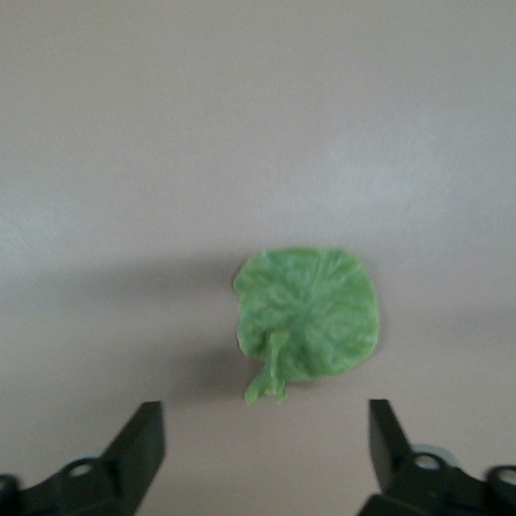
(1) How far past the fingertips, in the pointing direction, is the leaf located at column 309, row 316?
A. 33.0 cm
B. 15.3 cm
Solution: B
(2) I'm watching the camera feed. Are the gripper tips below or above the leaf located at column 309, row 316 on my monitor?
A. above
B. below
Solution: B
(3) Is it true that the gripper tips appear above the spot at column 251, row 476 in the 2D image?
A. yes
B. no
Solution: A
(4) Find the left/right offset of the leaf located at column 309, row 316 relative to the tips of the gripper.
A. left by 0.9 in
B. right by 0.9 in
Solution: B
